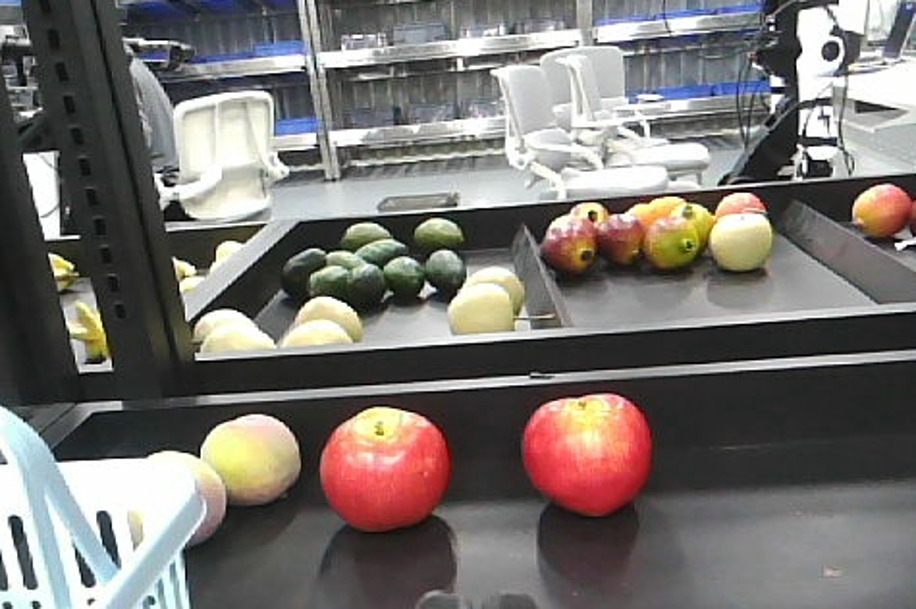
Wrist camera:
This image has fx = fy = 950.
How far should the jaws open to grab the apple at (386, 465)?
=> 3.8 in
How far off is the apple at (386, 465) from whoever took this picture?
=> 27.6 in
